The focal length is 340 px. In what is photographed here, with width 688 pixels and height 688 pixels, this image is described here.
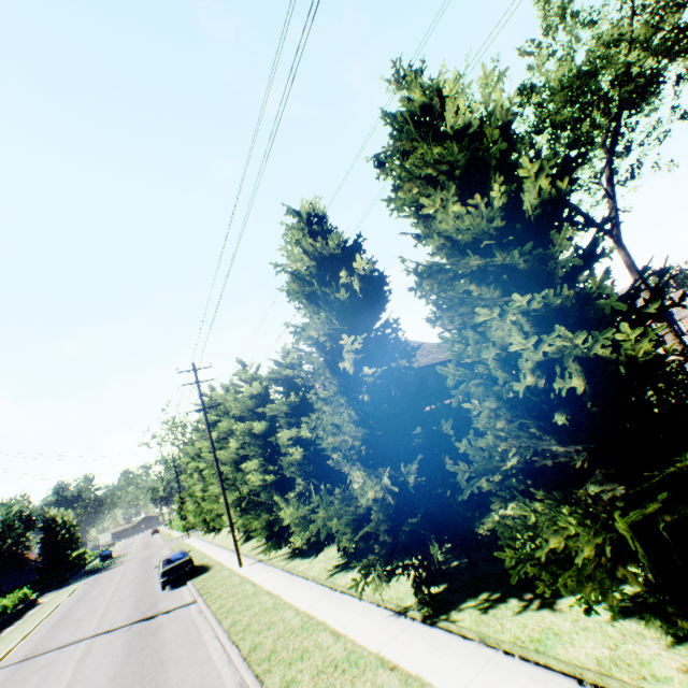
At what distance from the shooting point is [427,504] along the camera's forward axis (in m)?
7.98

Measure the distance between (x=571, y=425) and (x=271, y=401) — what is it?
1699cm

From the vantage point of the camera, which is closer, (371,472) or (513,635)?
(513,635)

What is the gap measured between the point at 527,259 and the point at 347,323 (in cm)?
572

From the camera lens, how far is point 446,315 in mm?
6035

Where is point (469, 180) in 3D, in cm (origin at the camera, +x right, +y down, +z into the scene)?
(219, -287, 602)

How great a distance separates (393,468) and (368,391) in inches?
98.7

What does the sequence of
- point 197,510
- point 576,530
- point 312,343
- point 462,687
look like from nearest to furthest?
point 576,530 < point 462,687 < point 312,343 < point 197,510

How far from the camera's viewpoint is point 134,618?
1650cm

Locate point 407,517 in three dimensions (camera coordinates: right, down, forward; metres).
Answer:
(1.59, 4.31, 8.55)

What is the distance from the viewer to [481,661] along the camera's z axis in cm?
568

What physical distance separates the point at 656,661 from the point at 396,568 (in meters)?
5.29

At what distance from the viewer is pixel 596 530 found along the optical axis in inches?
180

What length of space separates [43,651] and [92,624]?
2159mm

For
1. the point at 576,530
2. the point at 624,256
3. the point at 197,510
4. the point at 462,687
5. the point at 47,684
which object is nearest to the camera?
the point at 576,530

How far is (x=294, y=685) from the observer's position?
685cm

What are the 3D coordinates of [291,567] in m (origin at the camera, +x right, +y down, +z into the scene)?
(-2.34, 9.99, 15.41)

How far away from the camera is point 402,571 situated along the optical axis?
8.88 metres

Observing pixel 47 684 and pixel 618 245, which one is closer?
pixel 47 684

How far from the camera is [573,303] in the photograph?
4.96 meters

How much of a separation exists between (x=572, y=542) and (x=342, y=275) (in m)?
7.99

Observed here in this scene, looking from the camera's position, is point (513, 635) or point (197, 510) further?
point (197, 510)

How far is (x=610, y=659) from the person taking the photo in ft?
16.3
